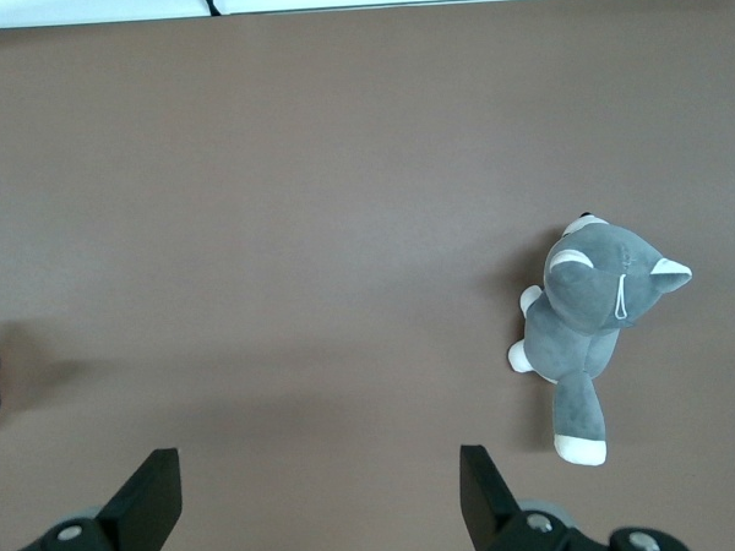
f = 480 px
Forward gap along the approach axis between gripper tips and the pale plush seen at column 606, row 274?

Roughly 12.1 inches.

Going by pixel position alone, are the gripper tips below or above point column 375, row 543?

In the shot, the gripper tips are above point column 375, row 543.

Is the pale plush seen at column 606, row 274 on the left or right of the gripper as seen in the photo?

Hmm, right.

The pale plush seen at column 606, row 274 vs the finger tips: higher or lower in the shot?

The pale plush seen at column 606, row 274 is higher in the shot.

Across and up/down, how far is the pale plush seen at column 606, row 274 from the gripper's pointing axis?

You'd move 10.5 inches to the right and 1.2 inches up.

